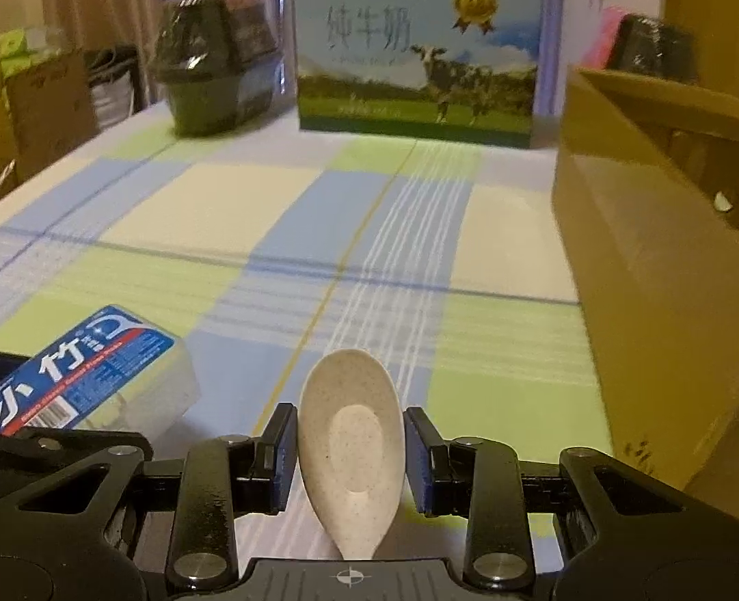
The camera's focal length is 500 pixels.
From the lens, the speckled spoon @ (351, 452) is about 14.0 centimetres away.
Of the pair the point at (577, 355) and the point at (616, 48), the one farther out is the point at (616, 48).
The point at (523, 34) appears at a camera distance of 47.6 centimetres.
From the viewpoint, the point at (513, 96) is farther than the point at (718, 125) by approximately 16.6 centimetres.
